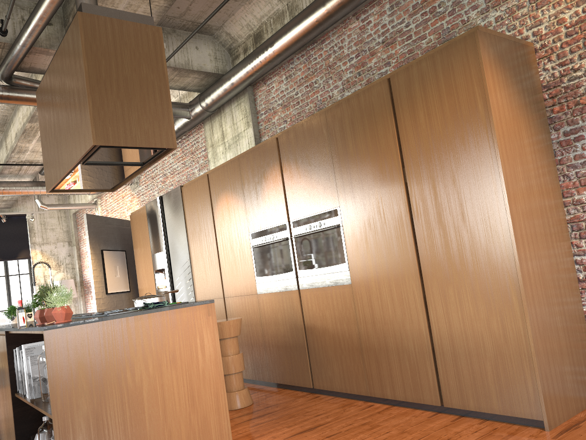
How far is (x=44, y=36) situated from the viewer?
6468 millimetres

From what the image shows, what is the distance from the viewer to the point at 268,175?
614cm

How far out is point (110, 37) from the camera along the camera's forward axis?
3.91 m

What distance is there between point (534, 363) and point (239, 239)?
4061 millimetres

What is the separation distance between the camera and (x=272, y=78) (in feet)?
24.5

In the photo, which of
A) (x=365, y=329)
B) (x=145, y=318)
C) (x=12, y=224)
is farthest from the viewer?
(x=12, y=224)

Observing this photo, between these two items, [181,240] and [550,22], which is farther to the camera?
[181,240]

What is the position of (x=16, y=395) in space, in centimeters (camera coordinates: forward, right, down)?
(456, -249, 143)

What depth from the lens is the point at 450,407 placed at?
168 inches

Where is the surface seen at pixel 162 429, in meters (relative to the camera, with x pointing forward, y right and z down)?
(3.64, -0.93, 1.38)

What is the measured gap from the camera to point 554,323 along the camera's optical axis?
3881 millimetres

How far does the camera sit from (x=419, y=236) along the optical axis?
440 centimetres

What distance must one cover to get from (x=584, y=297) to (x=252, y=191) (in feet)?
12.6

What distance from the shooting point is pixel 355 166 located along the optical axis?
4967 mm

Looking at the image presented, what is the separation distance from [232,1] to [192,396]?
5.56 meters

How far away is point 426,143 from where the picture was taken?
4.28m

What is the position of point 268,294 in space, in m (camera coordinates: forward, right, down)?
(6.32, -0.31, 0.72)

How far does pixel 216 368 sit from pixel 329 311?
1775 mm

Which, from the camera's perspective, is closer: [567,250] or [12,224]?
[567,250]

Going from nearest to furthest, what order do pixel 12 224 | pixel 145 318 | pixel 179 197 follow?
1. pixel 145 318
2. pixel 179 197
3. pixel 12 224

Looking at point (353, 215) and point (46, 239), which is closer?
point (353, 215)

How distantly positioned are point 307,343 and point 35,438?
9.34 ft

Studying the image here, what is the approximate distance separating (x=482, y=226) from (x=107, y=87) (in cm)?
305
